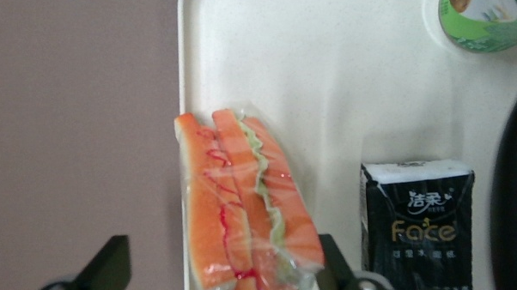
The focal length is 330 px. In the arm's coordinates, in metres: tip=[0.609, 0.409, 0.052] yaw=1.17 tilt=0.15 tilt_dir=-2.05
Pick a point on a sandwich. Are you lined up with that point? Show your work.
Sandwich: at (242, 212)
Going straight down, the gripper lands at: (225, 239)
Offset right in the picture ≈ 0.014 m
Offset up in the picture ≈ 0.026 m
Picture right, in the arm's axes = (cos(yaw), sin(yaw)) = (cos(1.17), sin(1.17)) = (0.390, 0.921)
Picture up, in the arm's axes = (-sin(yaw), cos(yaw)) = (-0.921, 0.390)
Move = offset right * picture right + offset up * picture up = 0.014 * (0.390, 0.921) + 0.026 * (-0.921, 0.390) = (-0.018, 0.023) m
Goal = tip + move = (0.609, 0.409) + (-0.018, 0.023) = (0.591, 0.432) m
Distance to move = sqrt((-0.018)^2 + 0.023^2) = 0.029 m
Lined up (within 0.02 m)? 0.029 >= 0.02, so no
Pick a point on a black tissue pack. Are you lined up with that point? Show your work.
Black tissue pack: at (418, 223)
Going straight down, the gripper lands at: (225, 239)
Offset right in the picture ≈ 0.095 m
Offset up in the picture ≈ -0.001 m
Picture right, in the arm's axes = (cos(yaw), sin(yaw)) = (cos(1.17), sin(1.17)) = (0.390, 0.921)
Picture up, in the arm's axes = (-sin(yaw), cos(yaw)) = (-0.921, 0.390)
Move = offset right * picture right + offset up * picture up = 0.095 * (0.390, 0.921) + (-0.001) * (-0.921, 0.390) = (0.038, 0.087) m
Goal = tip + move = (0.609, 0.409) + (0.038, 0.087) = (0.647, 0.496) m
Distance to move = sqrt(0.038^2 + 0.087^2) = 0.095 m
Lined up (within 0.02 m)? 0.095 >= 0.02, so no
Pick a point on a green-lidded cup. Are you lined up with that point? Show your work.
Green-lidded cup: at (483, 5)
Going straight down, the gripper lands at: (225, 239)
Offset right in the picture ≈ 0.115 m
Offset up in the picture ≈ 0.105 m
Picture right, in the arm's axes = (cos(yaw), sin(yaw)) = (cos(1.17), sin(1.17)) = (0.390, 0.921)
Picture up, in the arm's axes = (-sin(yaw), cos(yaw)) = (-0.921, 0.390)
Move = offset right * picture right + offset up * picture up = 0.115 * (0.390, 0.921) + 0.105 * (-0.921, 0.390) = (-0.052, 0.147) m
Goal = tip + move = (0.609, 0.409) + (-0.052, 0.147) = (0.557, 0.556) m
Distance to move = sqrt((-0.052)^2 + 0.147^2) = 0.156 m
Lined up (within 0.02 m)? 0.156 >= 0.02, so no
